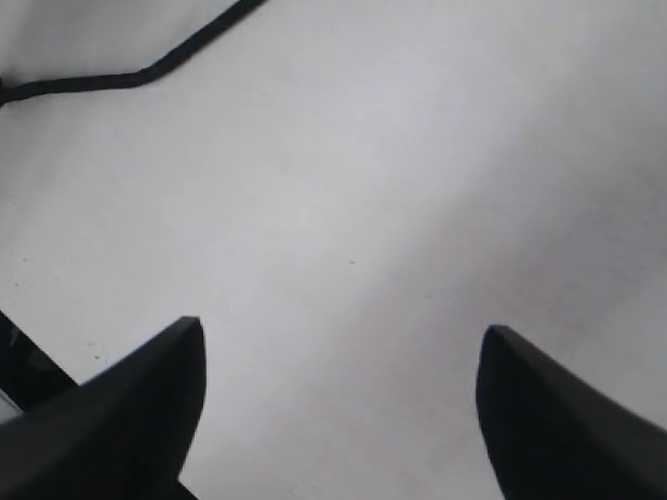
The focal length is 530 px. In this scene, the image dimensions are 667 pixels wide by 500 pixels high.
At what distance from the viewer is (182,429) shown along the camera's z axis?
0.107 metres

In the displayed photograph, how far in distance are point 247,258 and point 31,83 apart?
0.466 ft

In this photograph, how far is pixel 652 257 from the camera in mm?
210

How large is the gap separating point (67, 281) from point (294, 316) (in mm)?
133

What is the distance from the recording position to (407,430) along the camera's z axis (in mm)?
255

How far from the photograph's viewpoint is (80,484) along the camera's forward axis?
6.6 cm

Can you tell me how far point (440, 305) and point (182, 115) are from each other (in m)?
0.150

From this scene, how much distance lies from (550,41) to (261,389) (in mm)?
205

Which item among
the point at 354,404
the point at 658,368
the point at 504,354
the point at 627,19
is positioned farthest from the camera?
the point at 354,404

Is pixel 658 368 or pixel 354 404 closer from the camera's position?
pixel 658 368

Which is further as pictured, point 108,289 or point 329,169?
point 108,289

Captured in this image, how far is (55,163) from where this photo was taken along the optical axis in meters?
0.280

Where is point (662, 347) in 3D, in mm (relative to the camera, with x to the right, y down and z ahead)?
(130, 38, 216)

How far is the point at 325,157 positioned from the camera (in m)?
0.238

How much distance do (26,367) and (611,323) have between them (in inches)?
12.33

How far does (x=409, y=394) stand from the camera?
25.1cm

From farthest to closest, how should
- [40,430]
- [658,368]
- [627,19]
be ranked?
[658,368], [627,19], [40,430]

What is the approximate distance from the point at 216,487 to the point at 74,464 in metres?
0.254

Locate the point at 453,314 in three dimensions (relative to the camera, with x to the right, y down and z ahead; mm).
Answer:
(53, 28, 237)

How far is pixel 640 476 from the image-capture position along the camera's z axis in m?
0.064

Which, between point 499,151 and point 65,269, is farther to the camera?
point 65,269

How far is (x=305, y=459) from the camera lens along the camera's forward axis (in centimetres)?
27.4

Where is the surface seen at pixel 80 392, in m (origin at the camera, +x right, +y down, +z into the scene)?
(-0.039, 0.022, 0.083)
